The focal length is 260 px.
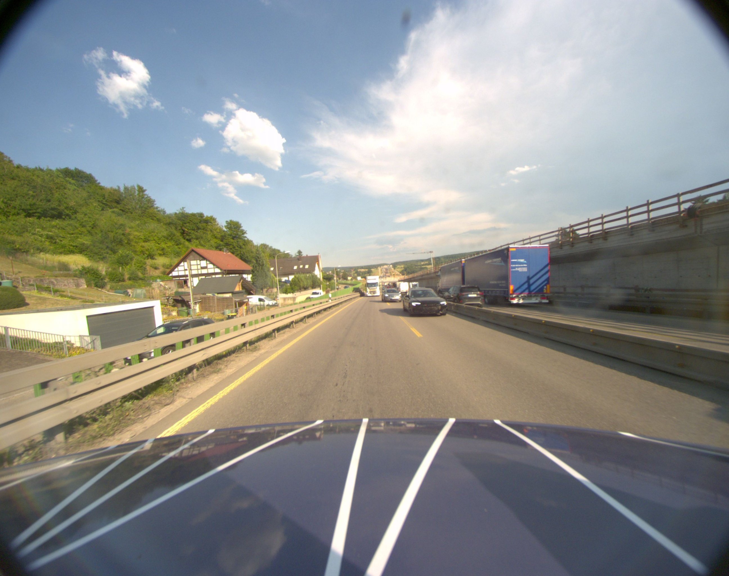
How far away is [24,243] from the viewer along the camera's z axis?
1236 inches

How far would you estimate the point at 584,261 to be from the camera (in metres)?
19.5

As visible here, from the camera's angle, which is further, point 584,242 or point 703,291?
point 584,242

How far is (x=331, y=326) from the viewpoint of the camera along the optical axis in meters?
11.3

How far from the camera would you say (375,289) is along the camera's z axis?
50.2 metres

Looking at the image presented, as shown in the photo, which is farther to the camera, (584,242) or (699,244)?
(584,242)

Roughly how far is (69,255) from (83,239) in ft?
14.6

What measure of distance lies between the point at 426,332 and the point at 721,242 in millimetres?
14648

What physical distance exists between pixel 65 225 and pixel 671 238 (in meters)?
67.5

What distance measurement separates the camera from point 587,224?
1789 centimetres

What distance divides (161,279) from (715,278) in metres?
54.5

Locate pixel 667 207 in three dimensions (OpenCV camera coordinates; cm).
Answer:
(1533, -424, 1302)

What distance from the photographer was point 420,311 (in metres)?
13.8

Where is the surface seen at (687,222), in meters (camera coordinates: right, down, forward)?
(15.56, -3.28, 12.38)

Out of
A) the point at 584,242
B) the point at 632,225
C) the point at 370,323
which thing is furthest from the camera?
the point at 584,242

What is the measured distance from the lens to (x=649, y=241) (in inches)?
556

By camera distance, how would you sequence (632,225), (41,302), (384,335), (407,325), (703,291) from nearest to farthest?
(384,335) → (407,325) → (703,291) → (632,225) → (41,302)

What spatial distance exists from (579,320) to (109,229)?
203 feet

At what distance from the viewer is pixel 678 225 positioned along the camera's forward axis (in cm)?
1257

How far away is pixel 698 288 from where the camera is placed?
1295 centimetres

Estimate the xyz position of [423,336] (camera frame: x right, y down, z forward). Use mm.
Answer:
(1927, 1501, 8499)

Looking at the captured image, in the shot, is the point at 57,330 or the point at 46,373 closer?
the point at 46,373

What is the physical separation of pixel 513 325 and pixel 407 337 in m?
3.62
